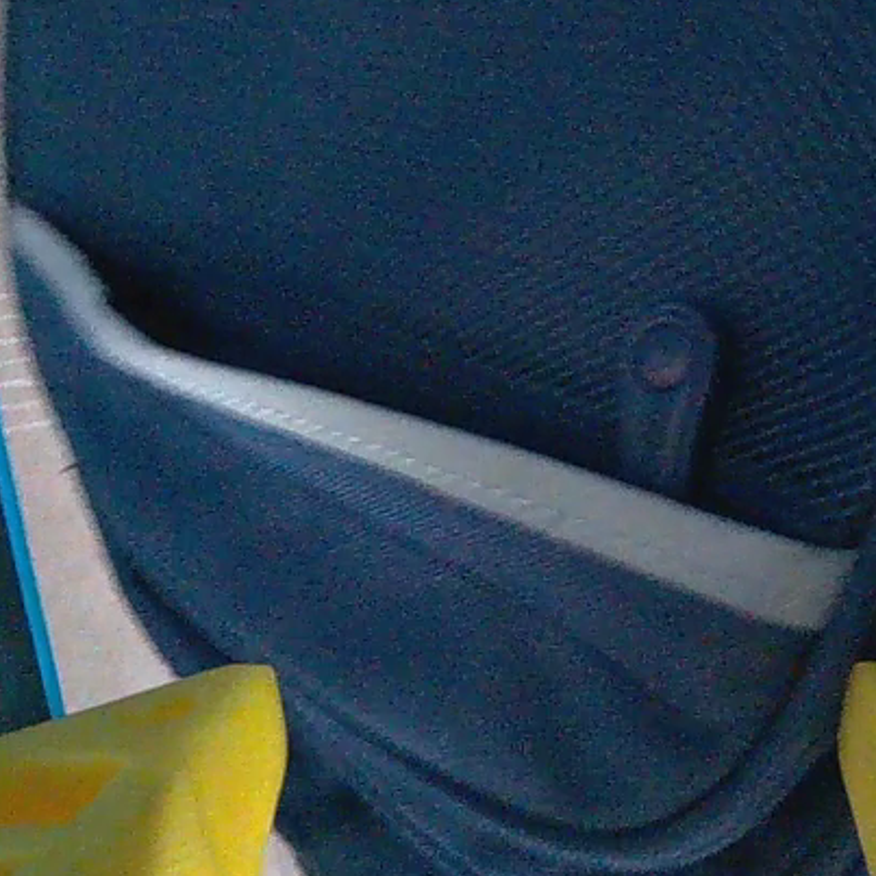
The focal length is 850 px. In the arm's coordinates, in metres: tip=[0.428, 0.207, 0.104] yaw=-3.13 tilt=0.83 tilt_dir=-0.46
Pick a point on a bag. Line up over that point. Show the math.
Bag: pixel (557, 270)
Where the gripper would land: (632, 673)
Gap right in the image ≈ -0.017 m
Gap up in the image ≈ 0.048 m
Image right, in the arm's axes = (cos(yaw), sin(yaw)) = (cos(-3.13), sin(-3.13)) = (-1.000, -0.012)
Image up, in the arm's axes = (-sin(yaw), cos(yaw)) = (0.012, -1.000)
Move = gap right × image right + gap up × image up = -0.017 × (-1.000, -0.012) + 0.048 × (0.012, -1.000) = (0.018, -0.048) m
Goal = tip + move = (0.428, 0.207) + (0.018, -0.048) = (0.446, 0.159) m
Length of the move = √(0.018² + (-0.048)²) = 0.051 m
Lined up already (within 0.02 m)? 0.051 ≥ 0.02, so no
